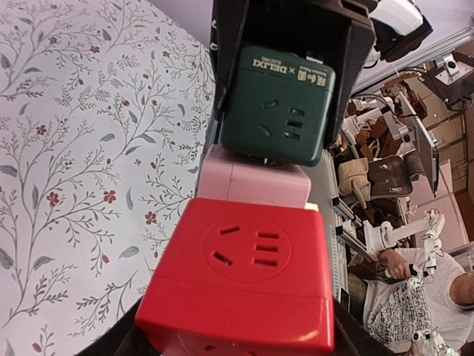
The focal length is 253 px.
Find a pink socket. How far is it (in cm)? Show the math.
Location: (255, 186)
Edges: (200, 170), (311, 183)
Size in the image = √((311 − 200)² + (183 − 170)²) = 112 px
True size ≈ 5.8 cm
Distance from the camera = focal length × true size ÷ size in the image = 253 × 5.8 ÷ 112 = 13.1 cm
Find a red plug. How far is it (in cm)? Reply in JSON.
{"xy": [244, 275], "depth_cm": 7.4}
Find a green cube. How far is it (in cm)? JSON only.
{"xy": [281, 103], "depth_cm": 12.3}
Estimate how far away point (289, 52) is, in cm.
16.8
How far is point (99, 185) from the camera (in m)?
0.284
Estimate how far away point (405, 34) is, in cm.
31.8
